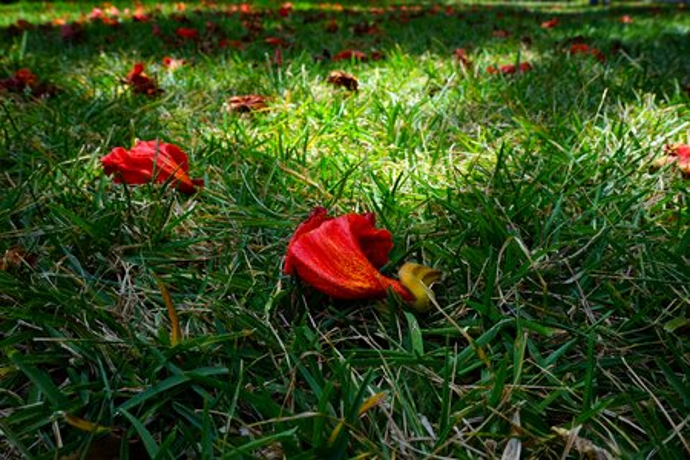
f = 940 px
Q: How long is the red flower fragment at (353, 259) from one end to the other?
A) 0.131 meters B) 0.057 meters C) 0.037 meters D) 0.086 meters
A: D) 0.086 meters
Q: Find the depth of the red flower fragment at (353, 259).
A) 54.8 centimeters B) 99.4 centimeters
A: A) 54.8 centimeters
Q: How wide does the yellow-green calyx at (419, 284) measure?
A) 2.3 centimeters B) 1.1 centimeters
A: A) 2.3 centimeters
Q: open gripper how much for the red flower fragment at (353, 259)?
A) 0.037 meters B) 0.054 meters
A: B) 0.054 meters
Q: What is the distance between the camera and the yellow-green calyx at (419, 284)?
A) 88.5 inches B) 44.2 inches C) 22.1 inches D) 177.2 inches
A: C) 22.1 inches
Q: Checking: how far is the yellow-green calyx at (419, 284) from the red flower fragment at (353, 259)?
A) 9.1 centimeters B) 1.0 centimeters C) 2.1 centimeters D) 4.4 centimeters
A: D) 4.4 centimeters
